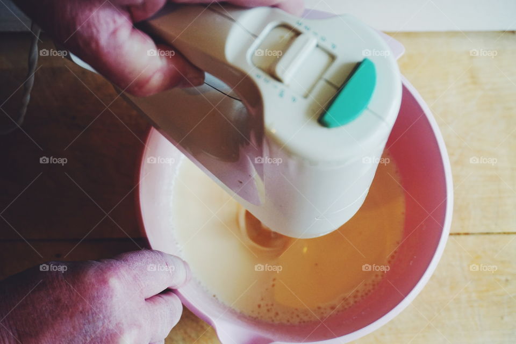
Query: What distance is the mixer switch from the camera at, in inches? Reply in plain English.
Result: Seen from the camera, the mixer switch lies at a depth of 12.9 inches.
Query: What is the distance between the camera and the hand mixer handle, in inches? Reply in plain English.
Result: The range from the camera to the hand mixer handle is 13.4 inches.
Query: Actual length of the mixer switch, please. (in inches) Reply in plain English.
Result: The longest visible dimension of the mixer switch is 1.2 inches.
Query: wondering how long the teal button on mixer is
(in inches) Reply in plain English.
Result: The estimated length of the teal button on mixer is 1.6 inches.
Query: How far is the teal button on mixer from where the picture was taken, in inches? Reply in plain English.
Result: The camera is separated from the teal button on mixer by 12.8 inches.
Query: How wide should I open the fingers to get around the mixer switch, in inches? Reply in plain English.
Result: Width-wise, the mixer switch comes in at 0.4 inches.
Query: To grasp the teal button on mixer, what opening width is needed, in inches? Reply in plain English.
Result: The teal button on mixer is roughly 0.7 inches across.
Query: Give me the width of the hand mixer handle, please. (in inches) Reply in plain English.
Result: The real-world width of the hand mixer handle is close to 1.6 inches.
